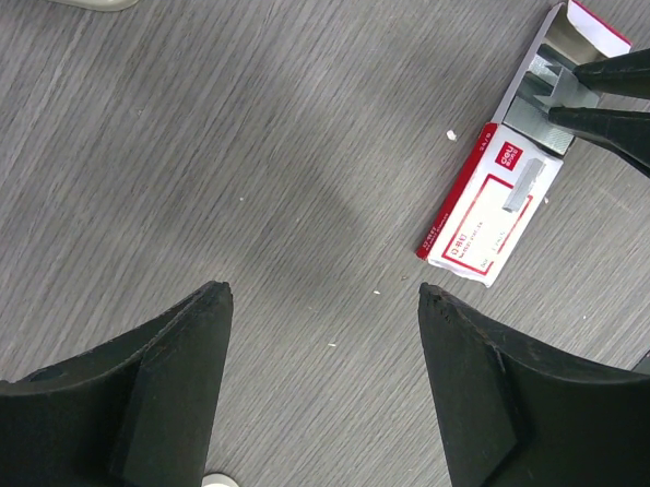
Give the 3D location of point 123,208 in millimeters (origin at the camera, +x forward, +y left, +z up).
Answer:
(175, 82, 15)

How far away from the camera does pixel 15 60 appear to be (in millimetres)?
152

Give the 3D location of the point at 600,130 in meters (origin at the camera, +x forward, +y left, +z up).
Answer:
(0.149, -0.098, 0.040)

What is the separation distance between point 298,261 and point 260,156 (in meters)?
0.050

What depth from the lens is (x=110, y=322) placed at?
191 mm

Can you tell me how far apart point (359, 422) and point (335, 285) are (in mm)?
84

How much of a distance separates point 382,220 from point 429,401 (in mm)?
111

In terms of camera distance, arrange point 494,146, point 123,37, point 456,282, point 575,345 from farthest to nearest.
point 575,345 > point 456,282 > point 494,146 > point 123,37

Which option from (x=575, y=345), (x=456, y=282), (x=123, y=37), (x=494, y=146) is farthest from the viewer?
(x=575, y=345)

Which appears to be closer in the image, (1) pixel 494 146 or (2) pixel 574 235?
(1) pixel 494 146

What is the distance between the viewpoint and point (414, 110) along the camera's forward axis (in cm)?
18.3

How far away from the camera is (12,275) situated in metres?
0.177

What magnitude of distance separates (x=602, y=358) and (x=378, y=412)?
139 mm

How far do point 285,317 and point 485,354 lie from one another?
5.09 inches

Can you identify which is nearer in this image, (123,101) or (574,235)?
(123,101)

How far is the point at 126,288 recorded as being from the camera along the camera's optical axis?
0.187 metres

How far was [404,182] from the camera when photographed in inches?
7.58

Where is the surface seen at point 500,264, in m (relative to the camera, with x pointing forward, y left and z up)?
(0.203, -0.084, -0.010)

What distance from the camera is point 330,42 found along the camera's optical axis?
0.551 ft

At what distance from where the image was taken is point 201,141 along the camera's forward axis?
17.2cm

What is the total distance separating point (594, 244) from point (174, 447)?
0.726 ft

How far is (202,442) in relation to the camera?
4.61 inches
